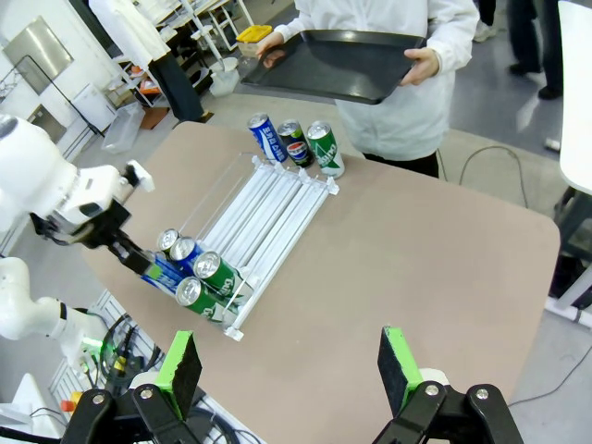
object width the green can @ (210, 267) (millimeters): 48
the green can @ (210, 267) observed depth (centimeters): 54.3
